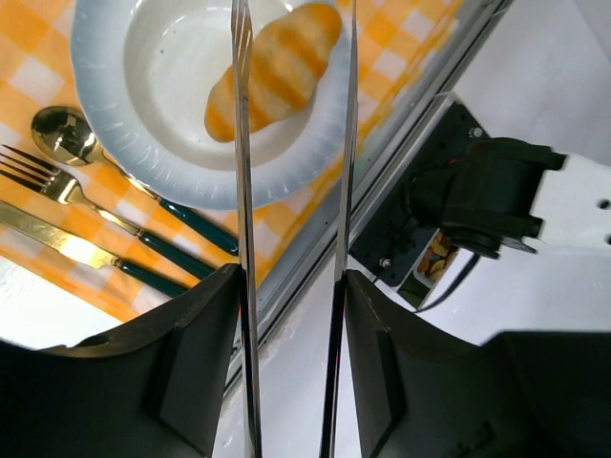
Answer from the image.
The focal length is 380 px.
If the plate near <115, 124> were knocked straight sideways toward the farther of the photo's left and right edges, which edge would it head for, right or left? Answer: right
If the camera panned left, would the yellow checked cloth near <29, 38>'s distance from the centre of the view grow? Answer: no
